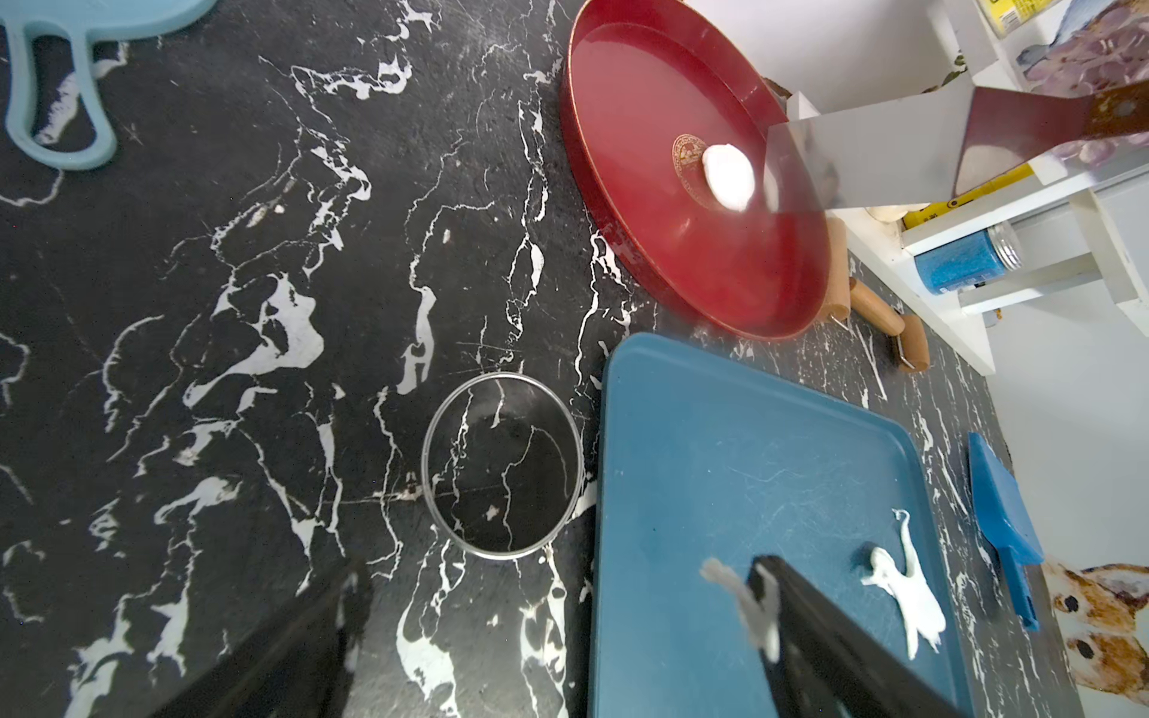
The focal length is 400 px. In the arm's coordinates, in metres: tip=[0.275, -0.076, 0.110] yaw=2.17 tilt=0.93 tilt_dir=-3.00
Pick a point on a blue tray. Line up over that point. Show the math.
Blue tray: at (744, 467)
Spot straight below the gripper: (445, 542)
Gap right in the image ≈ 0.200 m
Gap up in the image ≈ 0.035 m
Image right, in the arm's axes = (cos(yaw), sin(yaw)) = (cos(2.17), sin(2.17)) = (-0.564, 0.826)
Image up, in the arm's axes = (-sin(yaw), cos(yaw)) = (-0.826, -0.564)
Move = gap right * image right + gap up * image up = 0.200 * (-0.564, 0.826) + 0.035 * (-0.826, -0.564) = (-0.142, 0.145) m
New position = tip + move = (0.275, -0.076) + (-0.142, 0.145) = (0.133, 0.069) m
Distance to move = sqrt((-0.142)^2 + 0.145^2) = 0.203 m
Lined up before moving (within 0.02 m)? 0.203 >= 0.02, so no
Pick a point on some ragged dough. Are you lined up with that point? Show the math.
Ragged dough: at (727, 168)
Spot straight below the gripper: (445, 542)
Gap right in the image ≈ 0.229 m
Gap up in the image ≈ 0.284 m
Image right, in the arm's axes = (cos(yaw), sin(yaw)) = (cos(2.17), sin(2.17)) = (-0.564, 0.826)
Image up, in the arm's axes = (-sin(yaw), cos(yaw)) = (-0.826, -0.564)
Move = gap right * image right + gap up * image up = 0.229 * (-0.564, 0.826) + 0.284 * (-0.826, -0.564) = (-0.364, 0.029) m
New position = tip + move = (0.275, -0.076) + (-0.364, 0.029) = (-0.089, -0.047) m
Distance to move = sqrt((-0.364)^2 + 0.029^2) = 0.365 m
Lined up (within 0.02 m)? 0.365 >= 0.02, so no
